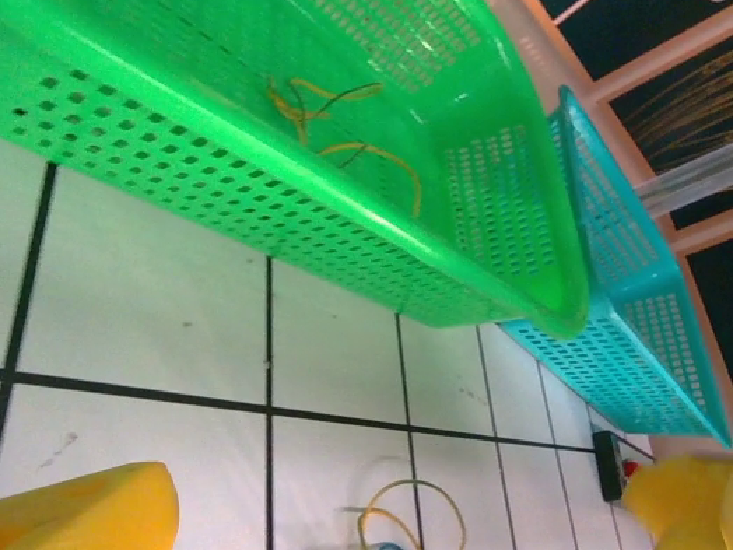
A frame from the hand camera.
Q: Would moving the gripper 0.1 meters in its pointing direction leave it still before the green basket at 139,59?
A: No
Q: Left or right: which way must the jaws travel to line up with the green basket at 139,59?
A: Left
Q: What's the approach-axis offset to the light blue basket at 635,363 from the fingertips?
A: Approx. 0.318 meters
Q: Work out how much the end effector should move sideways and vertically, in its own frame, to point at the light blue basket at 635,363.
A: Right: 0.161 meters and down: 0.187 meters
